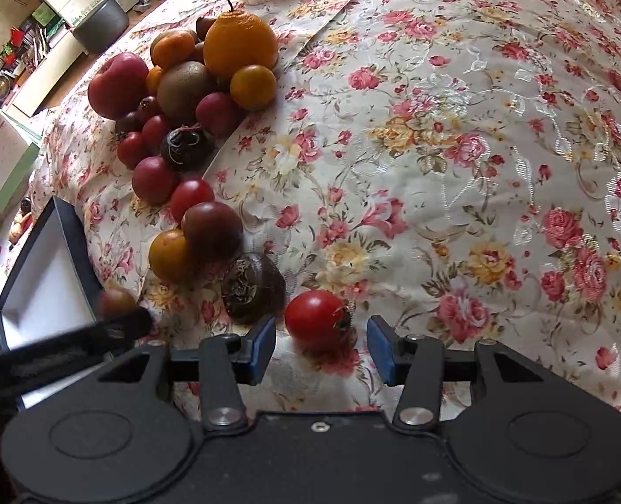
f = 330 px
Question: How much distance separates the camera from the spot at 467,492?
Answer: 3.6cm

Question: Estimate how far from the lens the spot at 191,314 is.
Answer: 21.8cm

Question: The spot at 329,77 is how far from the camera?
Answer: 22.8cm

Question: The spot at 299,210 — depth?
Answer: 20.2cm

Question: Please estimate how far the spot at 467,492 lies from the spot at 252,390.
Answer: 15.7cm

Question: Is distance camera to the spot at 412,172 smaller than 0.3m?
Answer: yes

